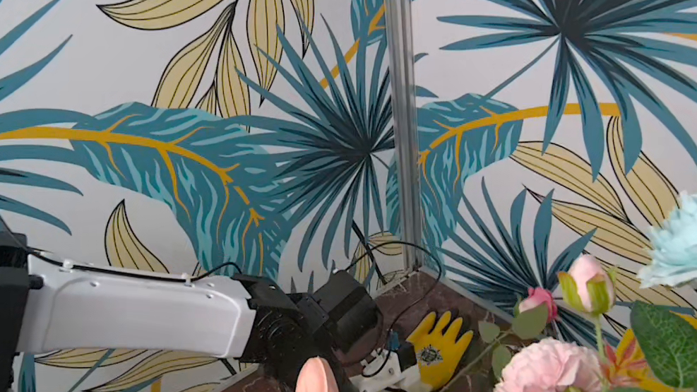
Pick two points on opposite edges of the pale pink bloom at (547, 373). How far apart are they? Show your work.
Real size ≈ 6.3 cm
Edges: (494, 389), (597, 359)
Size in pixels = √((597 - 494)² + (389 - 359)²) = 107 px
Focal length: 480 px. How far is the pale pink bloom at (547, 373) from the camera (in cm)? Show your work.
Distance from the camera = focal length × real size / size in pixels = 480 × 6.3 / 107 = 28.3 cm
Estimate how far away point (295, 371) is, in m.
0.48
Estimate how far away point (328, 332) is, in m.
0.50
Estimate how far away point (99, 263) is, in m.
0.70
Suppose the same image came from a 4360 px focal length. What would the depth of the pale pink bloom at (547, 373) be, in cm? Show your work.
Distance from the camera = focal length × real size / size in pixels = 4360 × 6.3 / 107 = 256.7 cm
